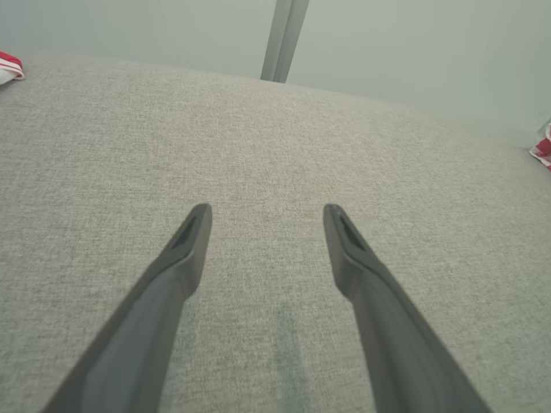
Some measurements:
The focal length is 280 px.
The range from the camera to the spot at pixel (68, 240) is 127 mm.
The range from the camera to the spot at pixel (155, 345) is 64 mm.
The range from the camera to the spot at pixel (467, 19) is 651 mm.
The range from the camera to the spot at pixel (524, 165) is 325 mm.
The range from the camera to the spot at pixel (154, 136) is 191 mm.
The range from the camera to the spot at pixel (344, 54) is 655 mm.
